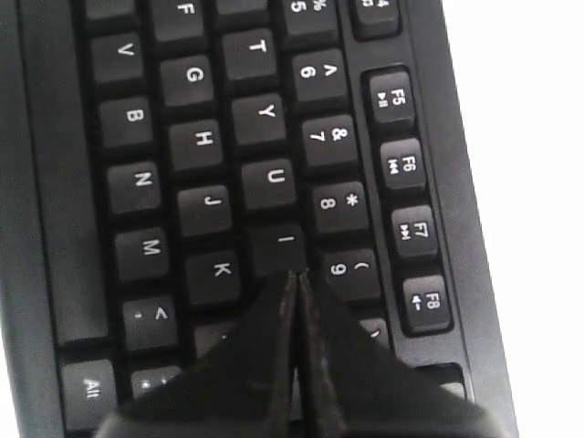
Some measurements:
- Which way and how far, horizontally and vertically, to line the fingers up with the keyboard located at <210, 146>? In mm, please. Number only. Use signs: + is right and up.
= [-24, +43]
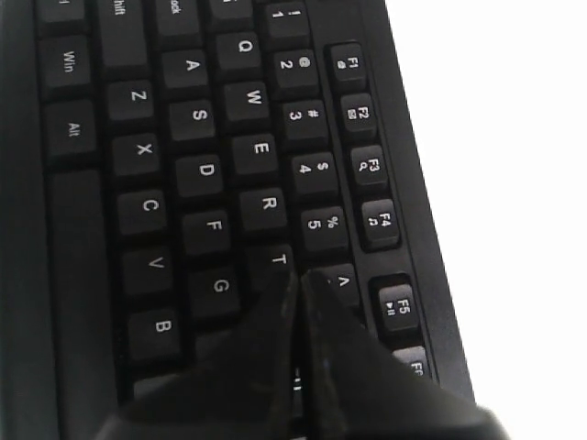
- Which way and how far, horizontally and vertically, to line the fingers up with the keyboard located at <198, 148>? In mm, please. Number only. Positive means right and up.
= [-33, +37]
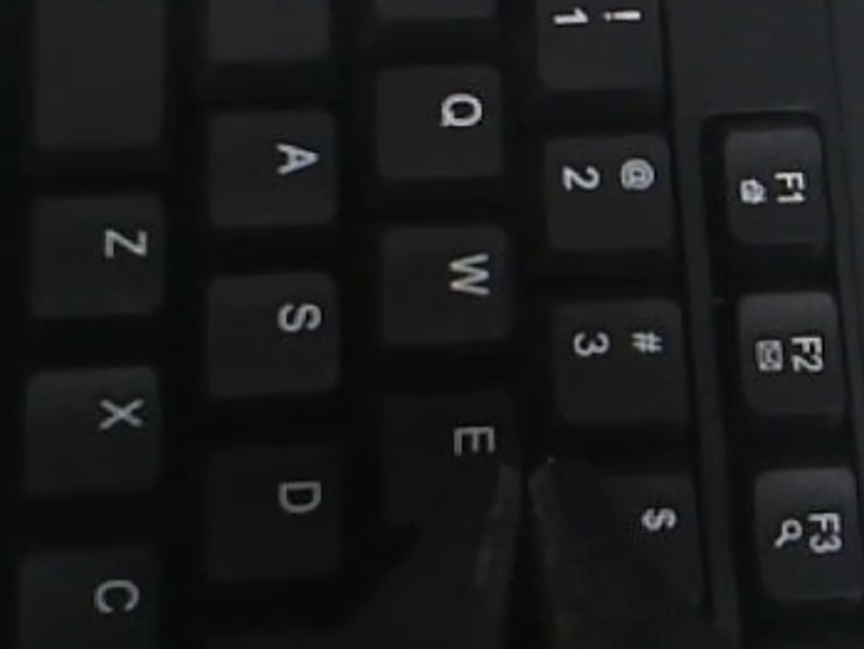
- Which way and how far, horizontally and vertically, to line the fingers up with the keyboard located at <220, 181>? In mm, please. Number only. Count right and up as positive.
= [-33, +36]
